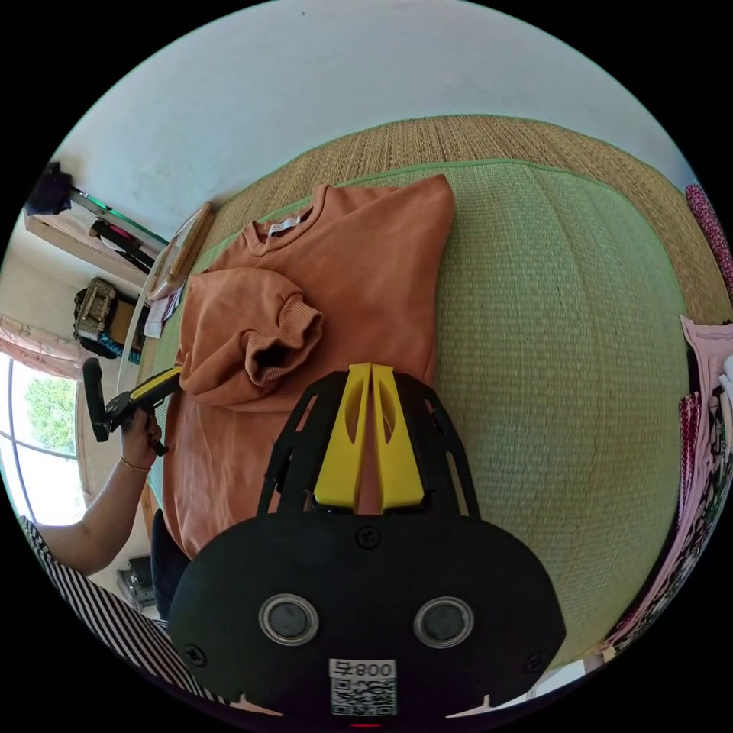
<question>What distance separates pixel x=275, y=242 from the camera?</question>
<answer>~29.1 centimetres</answer>
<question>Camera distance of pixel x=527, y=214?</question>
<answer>~16.2 centimetres</answer>
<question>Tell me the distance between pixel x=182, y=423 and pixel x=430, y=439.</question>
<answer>~49.2 centimetres</answer>
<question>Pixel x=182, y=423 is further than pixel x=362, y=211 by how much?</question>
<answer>~12.3 centimetres</answer>
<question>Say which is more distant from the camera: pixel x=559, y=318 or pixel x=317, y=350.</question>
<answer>pixel x=317, y=350</answer>
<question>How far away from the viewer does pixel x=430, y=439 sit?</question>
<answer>~7.7 centimetres</answer>
